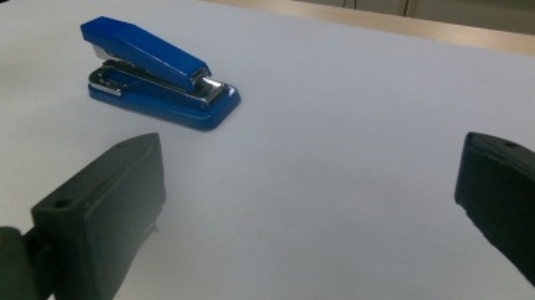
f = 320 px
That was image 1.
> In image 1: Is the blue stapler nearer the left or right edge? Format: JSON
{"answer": "left"}
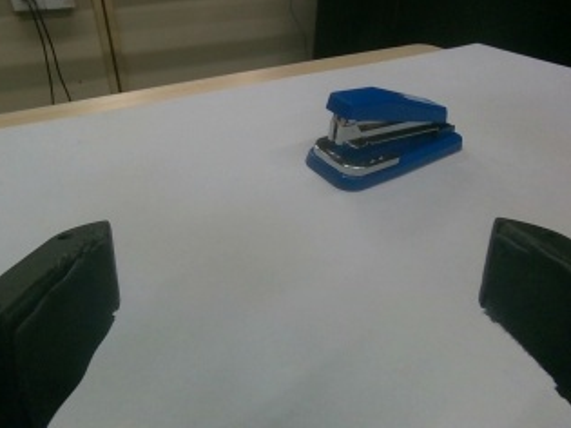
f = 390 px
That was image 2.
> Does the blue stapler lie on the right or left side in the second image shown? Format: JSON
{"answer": "right"}
